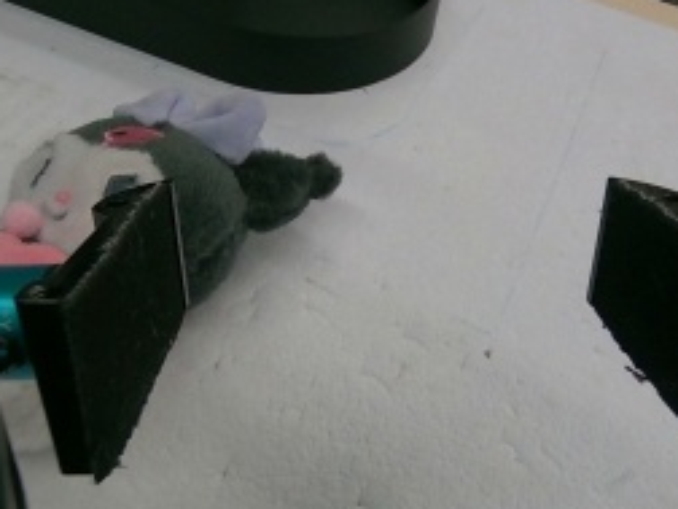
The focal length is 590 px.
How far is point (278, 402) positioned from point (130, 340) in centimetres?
9.4

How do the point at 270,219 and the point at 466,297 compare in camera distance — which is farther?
the point at 466,297

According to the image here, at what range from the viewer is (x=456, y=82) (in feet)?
0.923

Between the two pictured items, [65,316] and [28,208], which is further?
[28,208]

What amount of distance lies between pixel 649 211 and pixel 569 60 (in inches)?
9.37

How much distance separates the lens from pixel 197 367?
0.179m

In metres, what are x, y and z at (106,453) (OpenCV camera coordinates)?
(-0.031, 0.027, 0.078)

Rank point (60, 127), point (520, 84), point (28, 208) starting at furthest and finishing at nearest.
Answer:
point (520, 84), point (60, 127), point (28, 208)

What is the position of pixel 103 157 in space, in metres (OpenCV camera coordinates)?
(-0.064, -0.026, 0.157)

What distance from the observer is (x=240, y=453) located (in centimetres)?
16.4

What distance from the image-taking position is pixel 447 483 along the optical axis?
0.164m

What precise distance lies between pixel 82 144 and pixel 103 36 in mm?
143

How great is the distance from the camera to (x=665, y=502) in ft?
0.544

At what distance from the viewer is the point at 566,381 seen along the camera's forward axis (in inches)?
7.35

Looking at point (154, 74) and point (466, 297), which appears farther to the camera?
point (154, 74)

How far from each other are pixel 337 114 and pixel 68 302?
20.2cm

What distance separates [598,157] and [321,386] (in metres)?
0.165

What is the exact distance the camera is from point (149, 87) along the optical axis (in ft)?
0.850

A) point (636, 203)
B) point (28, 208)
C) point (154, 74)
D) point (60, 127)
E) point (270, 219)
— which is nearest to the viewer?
point (636, 203)

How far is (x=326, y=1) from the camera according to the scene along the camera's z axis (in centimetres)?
31.5

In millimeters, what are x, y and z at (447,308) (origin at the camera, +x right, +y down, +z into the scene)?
(37, 18, 200)

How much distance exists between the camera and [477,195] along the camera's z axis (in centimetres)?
23.5

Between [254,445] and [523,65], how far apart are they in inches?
9.08
